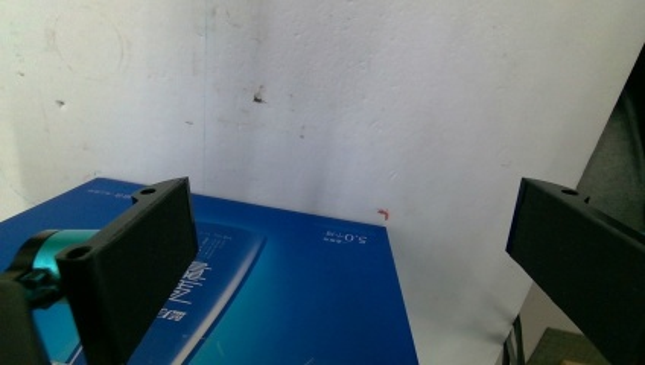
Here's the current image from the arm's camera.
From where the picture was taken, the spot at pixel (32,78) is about 9.8 in away.
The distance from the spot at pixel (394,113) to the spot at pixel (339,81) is 1.9 in.
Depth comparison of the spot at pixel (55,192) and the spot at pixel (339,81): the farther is the spot at pixel (55,192).
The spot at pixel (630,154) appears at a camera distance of 13.0 in.
